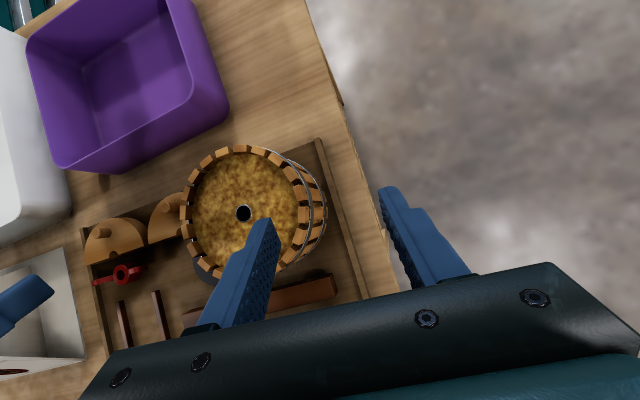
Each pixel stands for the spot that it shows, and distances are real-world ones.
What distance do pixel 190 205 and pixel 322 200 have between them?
0.14 meters

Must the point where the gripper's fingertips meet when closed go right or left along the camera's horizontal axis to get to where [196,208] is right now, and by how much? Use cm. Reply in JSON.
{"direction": "left", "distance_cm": 13.6}

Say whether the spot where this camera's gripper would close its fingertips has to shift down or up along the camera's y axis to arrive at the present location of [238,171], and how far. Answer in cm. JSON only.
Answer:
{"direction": "up", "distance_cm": 4.0}

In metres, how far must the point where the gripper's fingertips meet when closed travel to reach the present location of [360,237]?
0.20

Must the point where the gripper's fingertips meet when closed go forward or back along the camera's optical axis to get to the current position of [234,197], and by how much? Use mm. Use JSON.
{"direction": "forward", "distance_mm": 124}

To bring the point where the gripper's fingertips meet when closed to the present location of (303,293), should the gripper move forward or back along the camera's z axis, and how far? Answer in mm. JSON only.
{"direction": "forward", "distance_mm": 174}

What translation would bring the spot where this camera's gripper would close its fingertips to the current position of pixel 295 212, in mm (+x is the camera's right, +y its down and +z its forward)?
(-28, 2, 108)

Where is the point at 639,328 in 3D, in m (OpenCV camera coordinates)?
(1.079, 0.434, 0.904)

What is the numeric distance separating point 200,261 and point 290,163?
0.444ft

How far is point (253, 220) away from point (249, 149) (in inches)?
2.82

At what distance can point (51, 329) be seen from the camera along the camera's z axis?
0.46 m

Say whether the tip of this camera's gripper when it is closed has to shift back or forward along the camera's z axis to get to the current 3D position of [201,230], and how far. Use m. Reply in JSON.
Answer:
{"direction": "forward", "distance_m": 0.132}

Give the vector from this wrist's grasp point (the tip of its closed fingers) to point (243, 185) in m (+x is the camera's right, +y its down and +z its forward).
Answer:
(-0.083, -0.025, 0.122)

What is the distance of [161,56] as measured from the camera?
0.42 meters

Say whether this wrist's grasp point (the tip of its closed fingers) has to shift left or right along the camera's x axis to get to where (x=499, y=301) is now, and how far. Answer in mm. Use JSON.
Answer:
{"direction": "right", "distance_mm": 32}

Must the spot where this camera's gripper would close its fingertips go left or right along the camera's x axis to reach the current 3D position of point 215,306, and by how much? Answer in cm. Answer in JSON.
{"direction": "left", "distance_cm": 4.1}

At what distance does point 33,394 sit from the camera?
471mm

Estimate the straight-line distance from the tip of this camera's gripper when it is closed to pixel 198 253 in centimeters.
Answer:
18.3

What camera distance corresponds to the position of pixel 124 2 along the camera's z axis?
0.38 meters

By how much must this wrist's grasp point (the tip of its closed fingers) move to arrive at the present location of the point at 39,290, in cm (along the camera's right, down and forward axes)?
(-20.4, 5.4, 3.9)
